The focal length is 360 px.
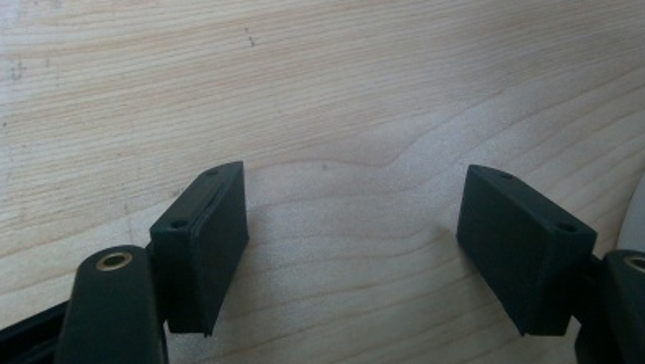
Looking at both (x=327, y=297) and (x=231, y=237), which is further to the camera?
(x=327, y=297)

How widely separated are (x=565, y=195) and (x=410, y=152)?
0.056m

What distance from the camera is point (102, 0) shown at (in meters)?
0.160

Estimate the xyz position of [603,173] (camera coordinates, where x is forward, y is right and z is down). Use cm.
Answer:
(12.8, 10.3, -0.3)

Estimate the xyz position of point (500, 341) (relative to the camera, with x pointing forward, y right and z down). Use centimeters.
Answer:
(10.5, 5.3, 4.7)

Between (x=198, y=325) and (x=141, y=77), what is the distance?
111mm

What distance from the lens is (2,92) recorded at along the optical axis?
13.8cm

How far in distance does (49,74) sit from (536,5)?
0.216 metres

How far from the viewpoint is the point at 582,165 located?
0.130 meters

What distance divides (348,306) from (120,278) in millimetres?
66

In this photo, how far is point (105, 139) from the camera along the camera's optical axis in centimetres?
12.9

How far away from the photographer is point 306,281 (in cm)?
11.0

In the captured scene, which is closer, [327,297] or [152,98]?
[327,297]

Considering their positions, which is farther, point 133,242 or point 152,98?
point 152,98

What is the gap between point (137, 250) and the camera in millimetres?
67

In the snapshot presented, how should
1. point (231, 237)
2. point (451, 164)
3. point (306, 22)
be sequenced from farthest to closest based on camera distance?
1. point (306, 22)
2. point (451, 164)
3. point (231, 237)

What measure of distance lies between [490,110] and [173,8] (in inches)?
5.67

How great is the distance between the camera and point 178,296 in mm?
69

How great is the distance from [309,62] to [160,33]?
0.067 metres

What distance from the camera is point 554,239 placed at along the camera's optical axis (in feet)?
0.224

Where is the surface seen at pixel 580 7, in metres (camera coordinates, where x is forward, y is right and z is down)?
(0.165, 0.121, -0.082)

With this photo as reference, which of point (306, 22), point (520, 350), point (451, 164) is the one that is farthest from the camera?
point (306, 22)

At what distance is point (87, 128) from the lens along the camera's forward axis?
0.431 ft
